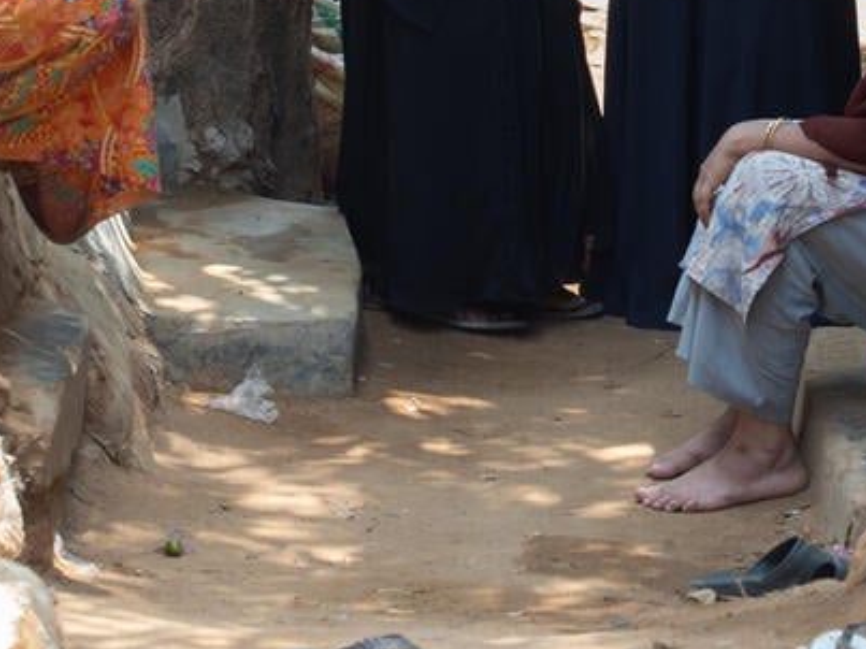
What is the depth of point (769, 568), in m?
4.688
